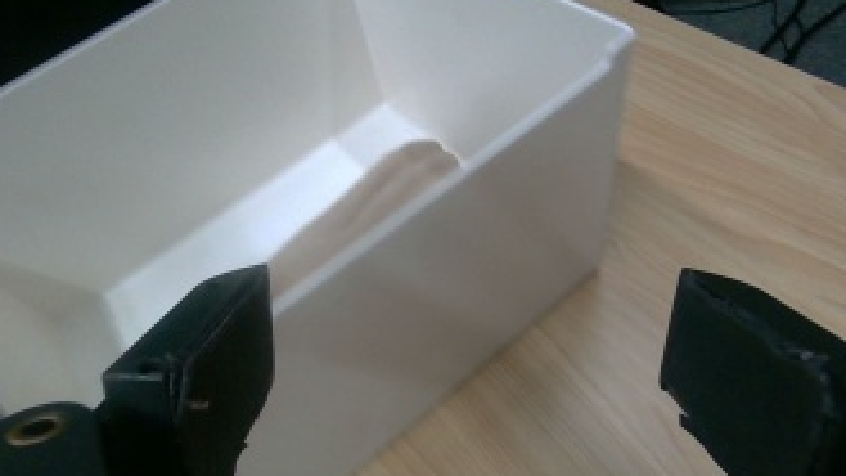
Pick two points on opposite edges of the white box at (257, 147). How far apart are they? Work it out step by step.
Actual size ≈ 25.1 cm
Edges: (145, 11), (453, 384)
Apparent size = √((453 - 145)² + (384 - 11)²) = 484 px
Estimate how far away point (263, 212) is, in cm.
38.5
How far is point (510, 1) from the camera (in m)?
0.236
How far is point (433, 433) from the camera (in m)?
0.282
